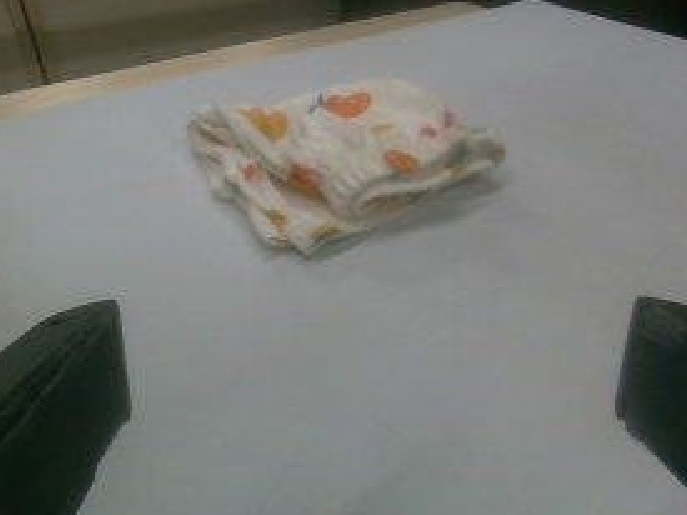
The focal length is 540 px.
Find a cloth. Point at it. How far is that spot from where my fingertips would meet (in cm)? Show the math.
Where the fingertips would meet: at (364, 323), depth: about 11.4 cm
Cloth: at (331, 158), depth: about 25.5 cm
Forward = object depth - fingertip depth = 25.5 - 11.4 = 14.1 cm
Right of the fingertips: about -0.4 cm
Down from the fingertips: about -6.8 cm
Total distance = sqrt(forward^2 + right^2 + down^2) = sqrt(14.1^2 + (-0.4)^2 + (-6.8)^2) = 15.7 cm
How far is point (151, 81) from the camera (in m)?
0.458
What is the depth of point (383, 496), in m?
0.161
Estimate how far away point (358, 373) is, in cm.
19.5
